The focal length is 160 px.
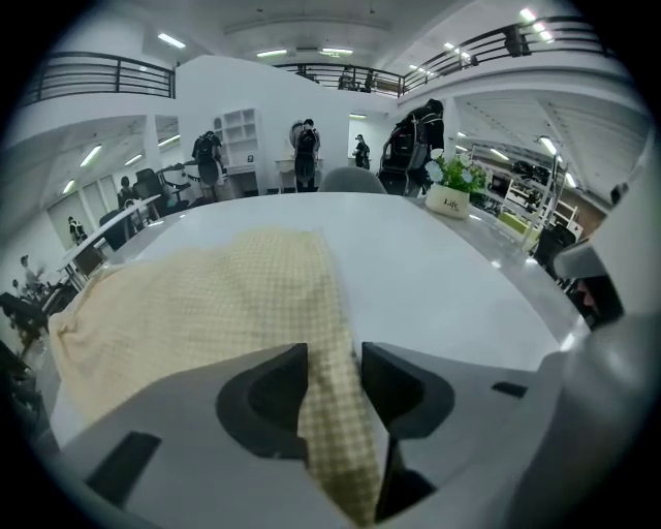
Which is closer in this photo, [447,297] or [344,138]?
[447,297]

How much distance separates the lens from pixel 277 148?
276.7 cm

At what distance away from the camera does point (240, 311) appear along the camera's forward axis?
11.7cm

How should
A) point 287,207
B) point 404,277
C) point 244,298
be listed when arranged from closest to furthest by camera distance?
point 244,298, point 404,277, point 287,207

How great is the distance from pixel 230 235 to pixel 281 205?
169mm

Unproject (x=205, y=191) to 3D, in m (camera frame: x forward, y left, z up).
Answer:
(2.307, 2.439, 1.401)

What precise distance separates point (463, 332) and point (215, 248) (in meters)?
0.349

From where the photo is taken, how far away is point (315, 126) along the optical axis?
2.624 meters

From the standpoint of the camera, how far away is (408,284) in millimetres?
170

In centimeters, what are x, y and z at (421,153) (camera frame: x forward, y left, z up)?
(94.1, -67.2, 85.1)

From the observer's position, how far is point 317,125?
261.5 centimetres

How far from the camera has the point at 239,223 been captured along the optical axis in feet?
0.985

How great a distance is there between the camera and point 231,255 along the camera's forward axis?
0.621 ft

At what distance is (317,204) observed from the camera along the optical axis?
1.284 ft

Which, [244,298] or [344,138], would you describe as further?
[344,138]

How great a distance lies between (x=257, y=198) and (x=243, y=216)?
14.4cm

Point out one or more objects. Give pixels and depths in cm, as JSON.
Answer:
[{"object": "pants", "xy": [206, 301], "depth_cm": 12.1}]

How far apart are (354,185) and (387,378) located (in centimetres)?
76.5
